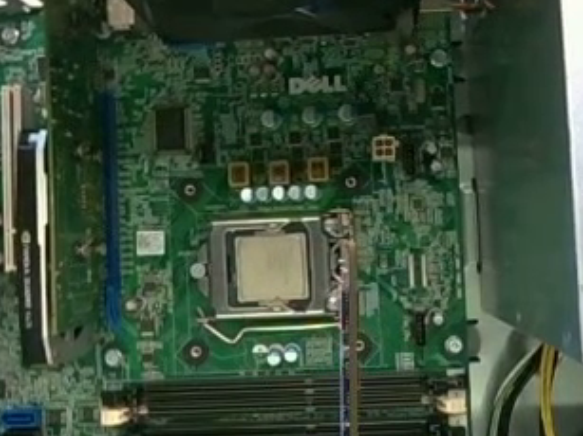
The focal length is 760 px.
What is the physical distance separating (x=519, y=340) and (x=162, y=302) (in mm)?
166

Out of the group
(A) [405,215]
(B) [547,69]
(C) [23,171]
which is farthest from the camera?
(A) [405,215]

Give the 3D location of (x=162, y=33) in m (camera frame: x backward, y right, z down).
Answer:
(-0.284, -0.049, -0.070)

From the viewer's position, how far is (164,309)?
0.35 meters

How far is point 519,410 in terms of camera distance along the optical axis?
34.4 cm

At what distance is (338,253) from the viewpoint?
0.34 m

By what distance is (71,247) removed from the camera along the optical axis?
0.980ft

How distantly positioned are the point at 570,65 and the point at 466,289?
0.540 feet

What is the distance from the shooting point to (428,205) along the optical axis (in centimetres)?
34.6

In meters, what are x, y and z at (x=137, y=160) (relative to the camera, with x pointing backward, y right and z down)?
(-0.354, -0.072, -0.027)

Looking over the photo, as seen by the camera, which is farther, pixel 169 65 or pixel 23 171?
pixel 169 65

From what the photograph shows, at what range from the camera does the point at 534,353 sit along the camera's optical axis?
1.085 ft

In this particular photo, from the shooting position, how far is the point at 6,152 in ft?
1.13

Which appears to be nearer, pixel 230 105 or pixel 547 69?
pixel 547 69

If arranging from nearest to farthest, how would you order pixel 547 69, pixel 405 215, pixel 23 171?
pixel 547 69, pixel 23 171, pixel 405 215

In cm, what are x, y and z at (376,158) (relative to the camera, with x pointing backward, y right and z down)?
(-34.6, 3.9, -2.8)

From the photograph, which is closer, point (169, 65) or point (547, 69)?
point (547, 69)

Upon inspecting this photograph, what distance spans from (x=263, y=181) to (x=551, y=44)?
16.3cm

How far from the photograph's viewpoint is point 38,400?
35.2 cm

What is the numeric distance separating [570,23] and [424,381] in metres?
0.18

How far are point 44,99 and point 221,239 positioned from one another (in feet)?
0.34

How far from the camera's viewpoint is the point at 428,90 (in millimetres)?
347

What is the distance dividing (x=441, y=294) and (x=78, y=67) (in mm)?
188
